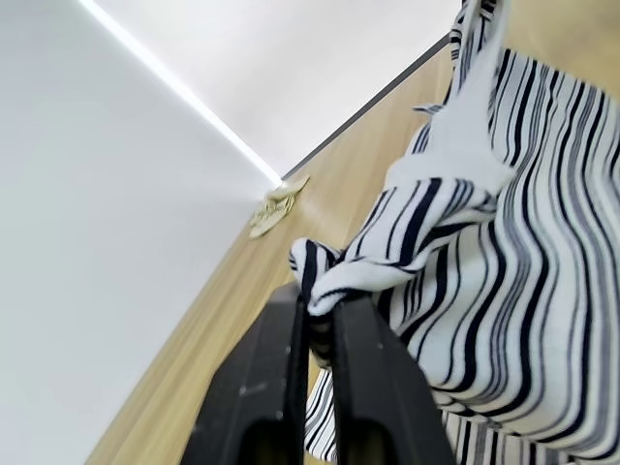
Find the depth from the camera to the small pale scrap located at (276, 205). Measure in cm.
Somewhere near 81.3 cm.
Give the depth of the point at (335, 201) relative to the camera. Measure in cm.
It's about 55.9 cm away.
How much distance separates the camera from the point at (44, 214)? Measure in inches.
Roughly 24.9 in from the viewpoint.
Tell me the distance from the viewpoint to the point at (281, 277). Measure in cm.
The point at (281, 277) sits about 50.7 cm away.
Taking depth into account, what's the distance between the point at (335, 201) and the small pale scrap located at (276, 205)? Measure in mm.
Just about 295 mm.
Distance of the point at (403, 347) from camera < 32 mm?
No.
